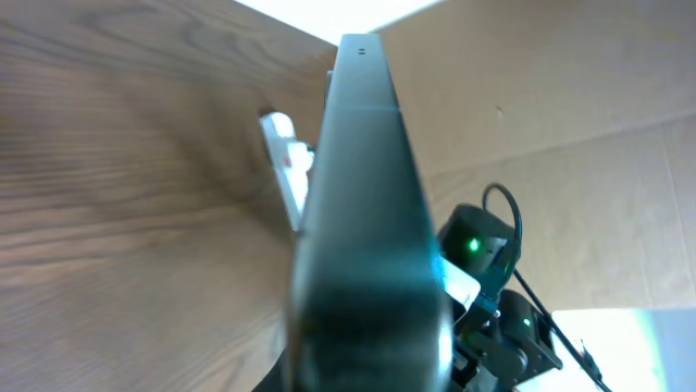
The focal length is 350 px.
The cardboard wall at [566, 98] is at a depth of 77.2 centimetres.
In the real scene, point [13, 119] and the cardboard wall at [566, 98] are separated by 90.9 centimetres, point to point.
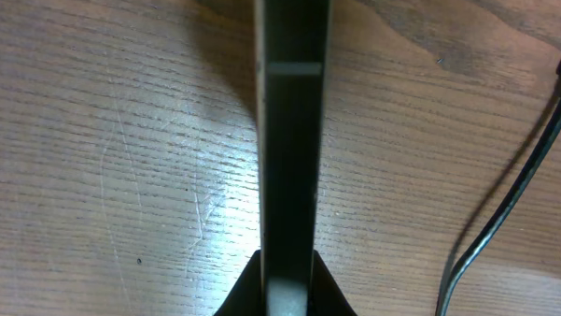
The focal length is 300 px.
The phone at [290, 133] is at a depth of 5.2 centimetres.
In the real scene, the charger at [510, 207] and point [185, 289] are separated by 16.7 centimetres, point to point.
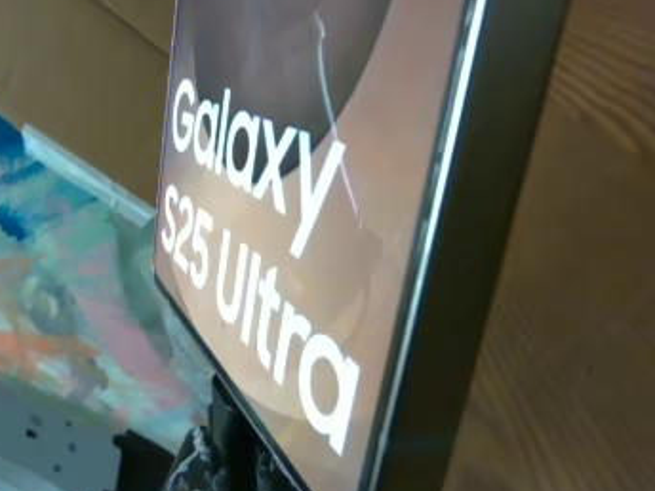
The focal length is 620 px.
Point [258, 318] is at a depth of 7.4 centimetres.
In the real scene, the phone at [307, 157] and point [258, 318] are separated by 2.1 centimetres, point to point.
